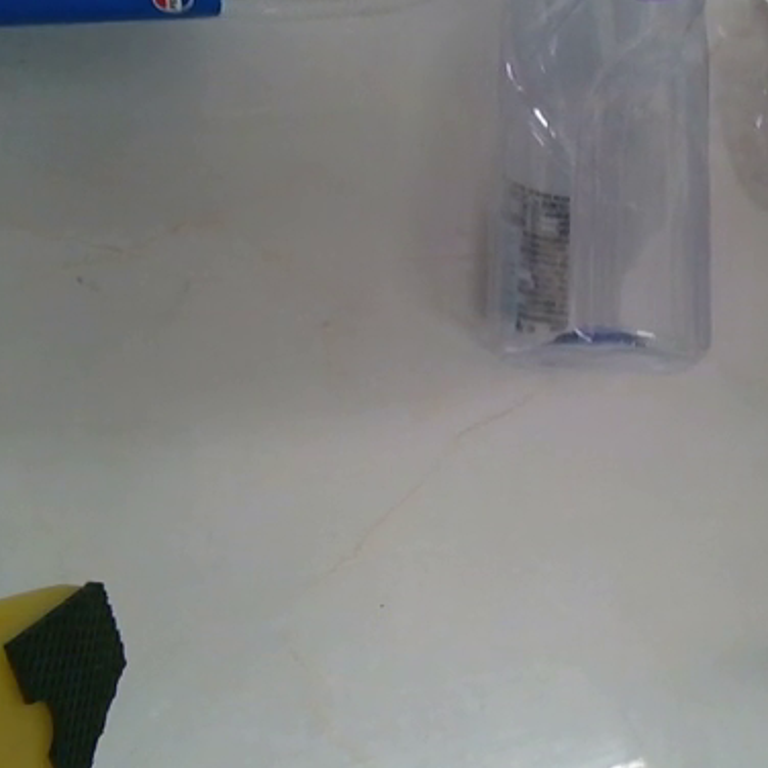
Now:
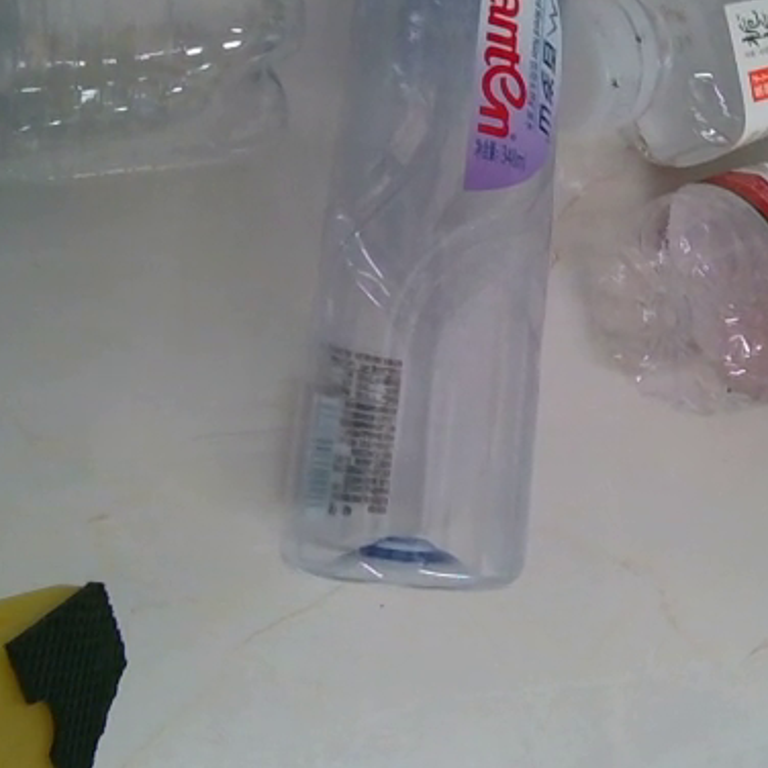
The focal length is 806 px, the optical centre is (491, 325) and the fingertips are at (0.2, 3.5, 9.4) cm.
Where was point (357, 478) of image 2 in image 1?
[537, 301]
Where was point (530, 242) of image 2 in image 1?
[692, 53]
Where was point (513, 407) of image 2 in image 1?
[689, 204]
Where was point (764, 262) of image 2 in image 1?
out of view
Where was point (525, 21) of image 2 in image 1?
out of view
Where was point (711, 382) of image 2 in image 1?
out of view
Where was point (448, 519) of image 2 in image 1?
[631, 307]
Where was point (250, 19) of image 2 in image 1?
out of view
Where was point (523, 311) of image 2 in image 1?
[691, 117]
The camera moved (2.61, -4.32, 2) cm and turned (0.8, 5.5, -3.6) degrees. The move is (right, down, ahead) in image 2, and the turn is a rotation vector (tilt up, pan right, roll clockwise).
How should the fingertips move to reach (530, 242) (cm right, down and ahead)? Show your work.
Same point in image 1: (692, 53)
Lens distortion: small
Without the rotation = (692, 53) rotated by (-0.8, -5.5, 3.6) degrees = (627, 81)
Shift in y = 81 - 242 = -161 px
Pixels from centre = 81 - 325 = -244 px
Depth = (focal length · move down - pixels from centre · move ahead) / shift = (806 · (-4.32) - (-244) · 2) / (-161) = (-3481.92 - (-488)) / (-161) = -2993.92 / (-161) = 18.6 cm
Right of the camera = (x - centre x) · depth / focal length = (530 - 491) · 18.6 / 806 = 0.9 cm
Down from the camera = (y - centre y) · depth / focal length = (242 - 325) · 18.6 / 806 = -1.9 cm
From the fingertips = (right, down, depth) - fingertips = (0.9, -1.9, 18.6) - (0.2, 3.5, 9.4) = (0.7, -5.4, 9.2) cm
Is that point where the fingertips would close? no
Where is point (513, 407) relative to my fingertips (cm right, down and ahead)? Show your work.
Same point in image 1: (689, 204)
Lens distortion: small
Without the rotation = (689, 204) rotated by (-0.8, -5.5, 3.6) degrees = (615, 228)
Shift in y = 228 - 407 = -179 px
Pixels from centre = 228 - 325 = -97 px
Depth = (focal length · move down - pixels from centre · move ahead) / shift = (806 · (-4.32) - (-97) · 2) / (-179) = (-3481.92 - (-194)) / (-179) = -3287.92 / (-179) = 18.4 cm
Right of the camera = (x - centre x) · depth / focal length = (513 - 491) · 18.4 / 806 = 0.5 cm
Down from the camera = (y - centre y) · depth / focal length = (407 - 325) · 18.4 / 806 = 1.9 cm
From the fingertips = (right, down, depth) - fingertips = (0.5, 1.9, 18.4) - (0.2, 3.5, 9.4) = (0.3, -1.6, 9.0) cm
Is that point where the fingertips would close? no
